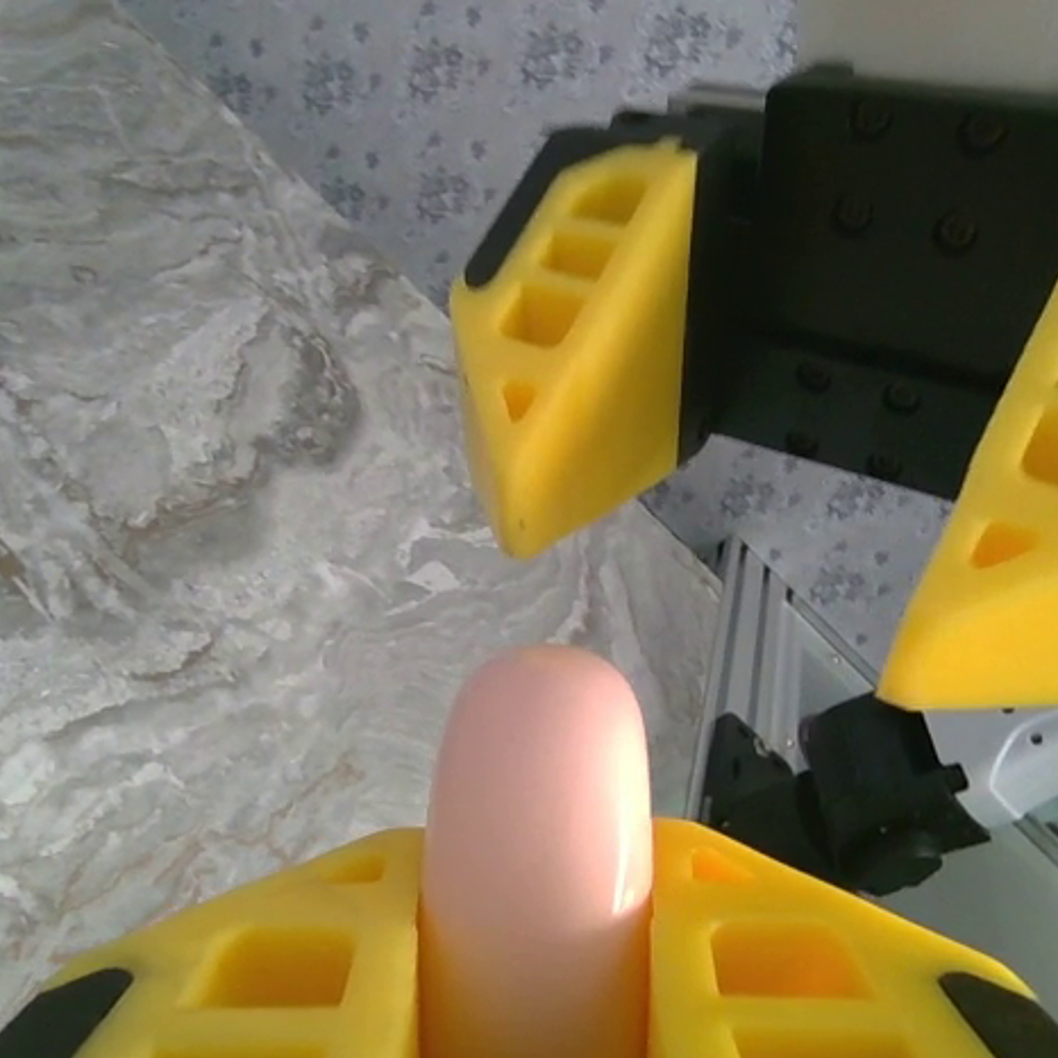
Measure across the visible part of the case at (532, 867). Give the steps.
Real size ≈ 1.8 cm
Edges: (423, 867), (652, 867)
Size in the image = 652 - 423 = 229 px
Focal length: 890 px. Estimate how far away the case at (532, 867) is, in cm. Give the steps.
Depth = focal length * real size / size in the image = 890 * 1.8 / 229 = 7.0 cm
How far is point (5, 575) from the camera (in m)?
0.333
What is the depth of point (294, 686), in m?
0.385
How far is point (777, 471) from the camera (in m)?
0.718
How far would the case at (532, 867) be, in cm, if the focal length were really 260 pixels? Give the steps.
Depth = focal length * real size / size in the image = 260 * 1.8 / 229 = 2.0 cm
